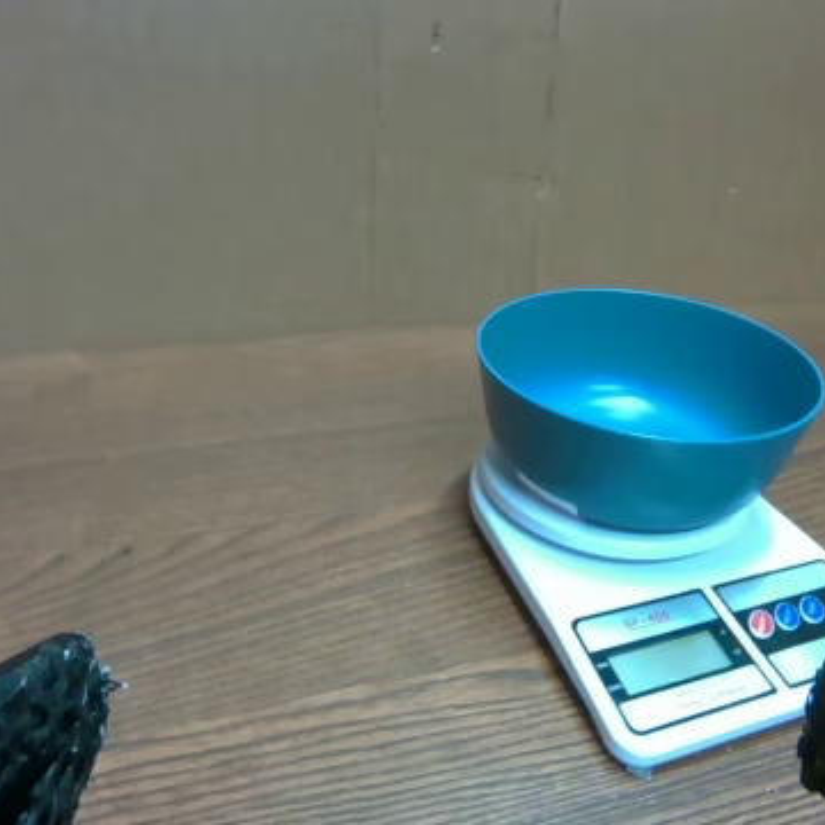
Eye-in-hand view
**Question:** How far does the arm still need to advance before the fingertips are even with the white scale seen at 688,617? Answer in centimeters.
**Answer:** 18.2 centimeters

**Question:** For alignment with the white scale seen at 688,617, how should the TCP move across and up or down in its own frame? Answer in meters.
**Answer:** Right by 0.095 meters, then down by 0.150 meters

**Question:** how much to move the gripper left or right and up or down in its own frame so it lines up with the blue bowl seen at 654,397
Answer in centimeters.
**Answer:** Right by 10.9 centimeters, then down by 11.4 centimeters

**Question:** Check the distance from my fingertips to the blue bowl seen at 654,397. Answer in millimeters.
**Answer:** 367 millimeters

